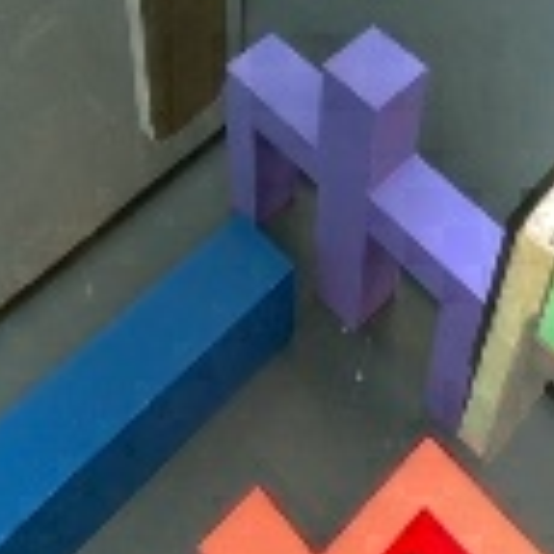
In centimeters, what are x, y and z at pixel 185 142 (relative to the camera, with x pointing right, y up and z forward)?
(-5.0, 5.5, 42.1)

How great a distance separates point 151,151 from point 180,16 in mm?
258

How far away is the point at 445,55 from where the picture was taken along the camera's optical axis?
38.4cm

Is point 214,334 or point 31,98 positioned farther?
point 31,98

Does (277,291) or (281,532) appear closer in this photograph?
(281,532)

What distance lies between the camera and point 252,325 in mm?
331

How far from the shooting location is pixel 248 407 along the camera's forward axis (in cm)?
34.2

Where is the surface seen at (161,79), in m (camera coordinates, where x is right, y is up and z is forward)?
(-0.024, 0.030, 0.161)

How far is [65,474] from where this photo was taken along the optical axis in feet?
0.918

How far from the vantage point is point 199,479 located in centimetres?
32.2

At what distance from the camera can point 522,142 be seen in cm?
36.1

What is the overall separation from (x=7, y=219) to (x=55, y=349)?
2.08 inches

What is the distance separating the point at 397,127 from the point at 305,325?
0.092 metres

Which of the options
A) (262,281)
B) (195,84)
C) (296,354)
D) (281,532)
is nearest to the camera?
(195,84)

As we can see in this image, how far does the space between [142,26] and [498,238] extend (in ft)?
0.628

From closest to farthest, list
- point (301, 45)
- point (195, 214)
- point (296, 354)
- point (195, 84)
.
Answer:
point (195, 84) → point (296, 354) → point (195, 214) → point (301, 45)

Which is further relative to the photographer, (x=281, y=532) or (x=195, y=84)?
(x=281, y=532)

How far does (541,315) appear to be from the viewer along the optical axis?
12.1 centimetres

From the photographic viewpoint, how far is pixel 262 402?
34.3 cm

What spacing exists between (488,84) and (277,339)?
13.7cm

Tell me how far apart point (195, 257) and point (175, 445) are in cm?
6.3

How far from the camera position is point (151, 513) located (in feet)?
1.028

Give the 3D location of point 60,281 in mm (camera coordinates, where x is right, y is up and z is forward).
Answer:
(-109, -2, 381)
